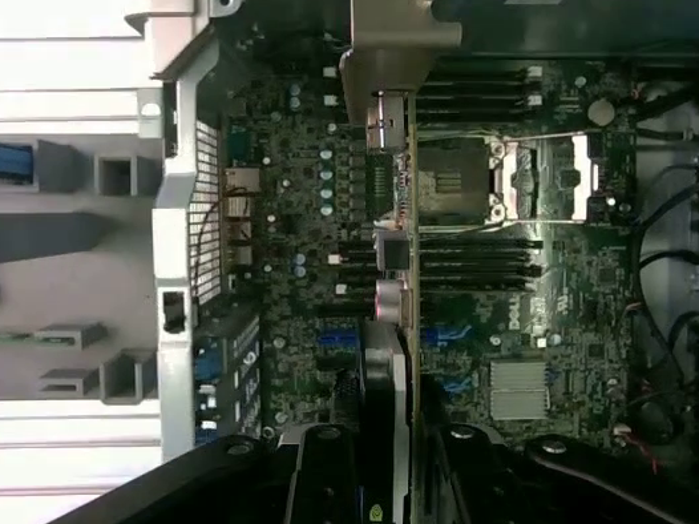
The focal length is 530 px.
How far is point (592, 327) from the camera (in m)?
0.398
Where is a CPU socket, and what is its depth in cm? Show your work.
Pixel: (472, 176)
Endpoints: (453, 138), (453, 220)
Size in the image = 220 - 138 = 82 px
Physical size: about 6.0 cm
Depth = focal length * physical size / size in the image = 530 * 6.0 / 82 = 38.8 cm
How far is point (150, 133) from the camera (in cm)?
25.6
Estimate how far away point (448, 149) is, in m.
0.388
